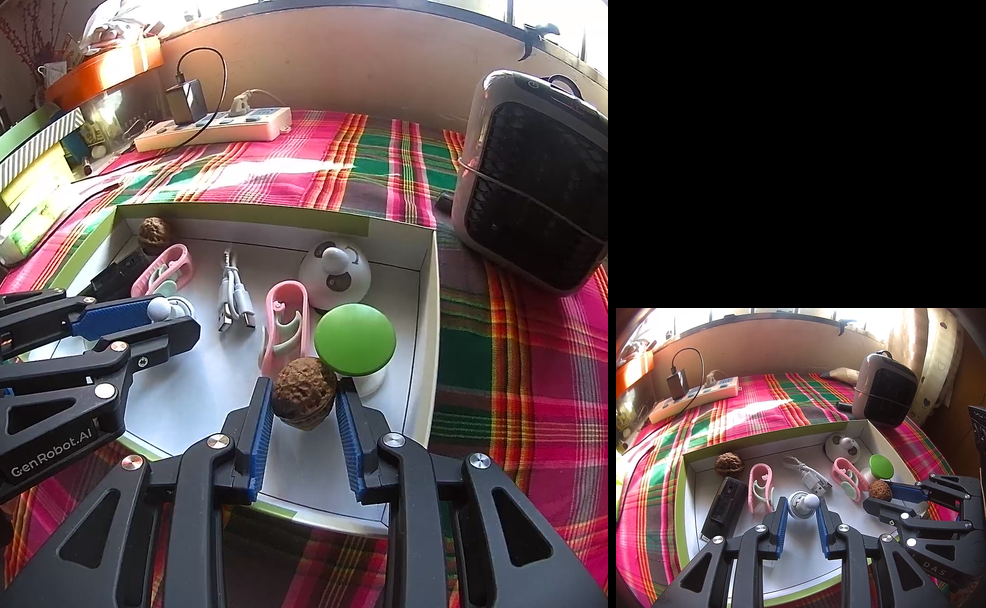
Is it the case that the spot at pixel (840, 526) is closer to the camera than the spot at pixel (901, 493)? Answer: Yes
Estimate the distance from the camera to the round panda toy seen at (842, 447). (in cm) Answer: 16.2 cm
What's the camera's distance to the spot at pixel (856, 488) in cm? Answer: 13.2 cm
Need depth of the power strip seen at (707, 396) from the camera. (in cm) Answer: 23.0 cm
Please report the distance between the lens and the spot at pixel (878, 415). (in cm) Answer: 21.2 cm
How far is the power strip seen at (707, 396) located from the round panda toy seen at (842, 447) in cm? Answer: 28.7 cm
Camera distance of the spot at pixel (885, 433) in cm? Answer: 23.5 cm
